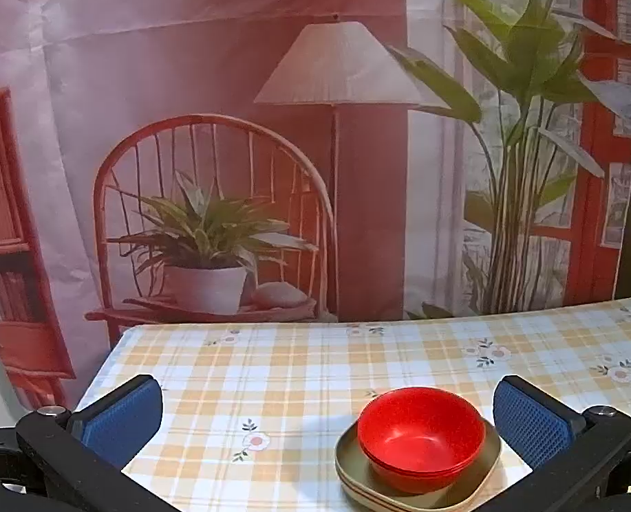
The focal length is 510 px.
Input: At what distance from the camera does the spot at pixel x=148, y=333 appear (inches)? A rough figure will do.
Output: approximately 29 in
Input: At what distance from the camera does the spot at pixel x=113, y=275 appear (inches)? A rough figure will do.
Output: approximately 33 in
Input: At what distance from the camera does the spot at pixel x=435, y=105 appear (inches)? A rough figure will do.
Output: approximately 27 in
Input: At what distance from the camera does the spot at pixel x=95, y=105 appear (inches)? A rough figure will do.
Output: approximately 28 in
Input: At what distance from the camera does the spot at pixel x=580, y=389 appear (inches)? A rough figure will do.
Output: approximately 22 in
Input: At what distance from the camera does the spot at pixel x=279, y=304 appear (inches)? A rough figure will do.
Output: approximately 33 in
